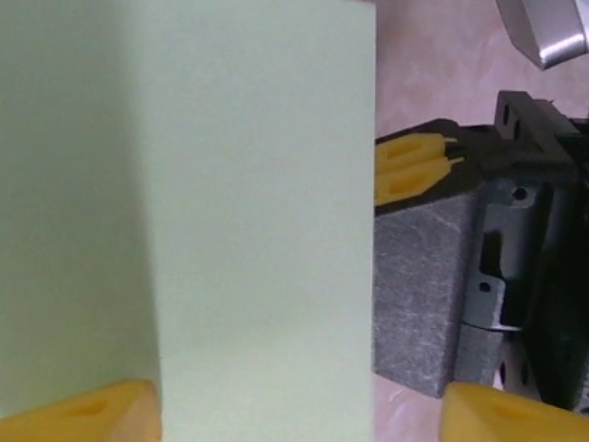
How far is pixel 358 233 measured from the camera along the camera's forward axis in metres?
0.109

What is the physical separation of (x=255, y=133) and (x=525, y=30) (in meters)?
0.067

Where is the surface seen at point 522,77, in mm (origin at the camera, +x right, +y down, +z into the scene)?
(138, -87, 335)

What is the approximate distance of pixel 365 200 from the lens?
0.109 meters

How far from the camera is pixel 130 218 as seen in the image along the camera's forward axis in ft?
0.289

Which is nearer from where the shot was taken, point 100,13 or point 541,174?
point 100,13

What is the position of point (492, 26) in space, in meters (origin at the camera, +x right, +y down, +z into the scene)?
(0.106, -0.104, 0.294)

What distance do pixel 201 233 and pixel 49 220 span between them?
24 mm

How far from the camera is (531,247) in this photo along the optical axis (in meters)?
0.130

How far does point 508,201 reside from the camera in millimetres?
125

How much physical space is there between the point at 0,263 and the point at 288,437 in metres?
0.061

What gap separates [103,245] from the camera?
87mm

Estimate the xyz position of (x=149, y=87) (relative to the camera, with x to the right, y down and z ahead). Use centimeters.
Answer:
(-2.2, -2.0, 8.5)

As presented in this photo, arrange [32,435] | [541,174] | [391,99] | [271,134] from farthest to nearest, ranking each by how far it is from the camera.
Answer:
[391,99]
[541,174]
[271,134]
[32,435]

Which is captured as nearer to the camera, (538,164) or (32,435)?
(32,435)

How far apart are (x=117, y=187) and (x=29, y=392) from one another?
3.5 cm

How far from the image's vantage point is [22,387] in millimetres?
87

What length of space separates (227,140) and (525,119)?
0.096 meters

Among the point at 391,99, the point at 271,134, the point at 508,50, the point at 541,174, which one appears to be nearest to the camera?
the point at 271,134

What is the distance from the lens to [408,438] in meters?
0.264

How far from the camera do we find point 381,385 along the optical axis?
0.791 feet

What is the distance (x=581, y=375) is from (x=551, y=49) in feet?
0.221

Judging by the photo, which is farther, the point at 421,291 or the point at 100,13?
the point at 421,291
